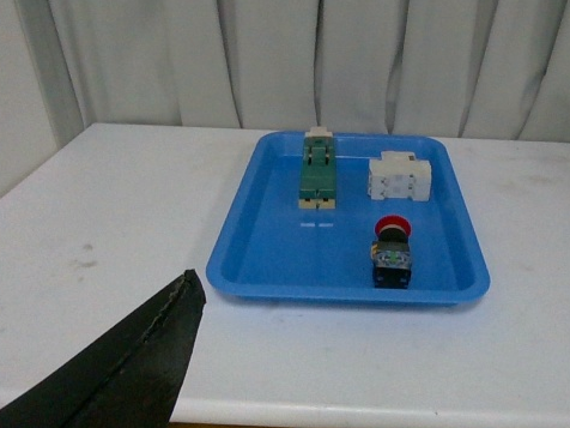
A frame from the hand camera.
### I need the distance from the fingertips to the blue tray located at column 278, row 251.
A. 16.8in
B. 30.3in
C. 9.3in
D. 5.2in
A

